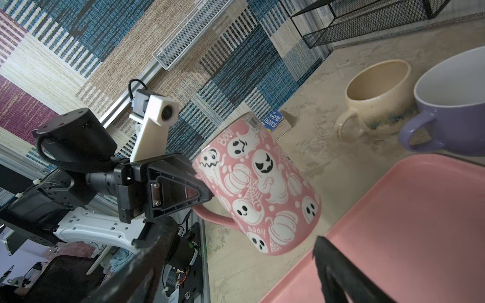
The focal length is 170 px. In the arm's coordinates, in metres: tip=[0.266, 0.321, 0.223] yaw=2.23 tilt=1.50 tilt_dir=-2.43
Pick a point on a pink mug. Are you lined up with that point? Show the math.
Pink mug: pixel (245, 167)
Going straight down, the gripper lands: below the image
Offset right in the image ≈ 0.005 m
Offset up in the image ≈ 0.066 m
Image right, in the arm's axes = (cos(yaw), sin(yaw)) = (cos(2.23), sin(2.23)) = (-0.612, 0.790)
Image up, in the arm's axes = (-sin(yaw), cos(yaw)) = (-0.790, -0.612)
Move = offset right × image right + offset up × image up = 0.005 × (-0.612, 0.790) + 0.066 × (-0.790, -0.612) = (-0.055, -0.036) m
Goal = tip + move = (0.266, 0.321) + (-0.055, -0.036) = (0.211, 0.285) m
Length of the move = √((-0.055)² + (-0.036)²) = 0.066 m
Lined up (within 0.02 m)? 0.066 ≥ 0.02, so no
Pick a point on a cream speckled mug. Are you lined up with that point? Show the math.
Cream speckled mug: pixel (379, 98)
Going straight down, the gripper lands: below the image
Offset right in the image ≈ 0.172 m
Offset up in the image ≈ 0.186 m
Image right, in the arm's axes = (cos(yaw), sin(yaw)) = (cos(2.23), sin(2.23)) = (-0.612, 0.790)
Image up, in the arm's axes = (-sin(yaw), cos(yaw)) = (-0.790, -0.612)
Move = offset right × image right + offset up × image up = 0.172 × (-0.612, 0.790) + 0.186 × (-0.790, -0.612) = (-0.252, 0.022) m
Goal = tip + move = (0.266, 0.321) + (-0.252, 0.022) = (0.014, 0.343) m
Length of the move = √((-0.252)² + 0.022²) = 0.253 m
Lined up (within 0.02 m)? 0.253 ≥ 0.02, so no
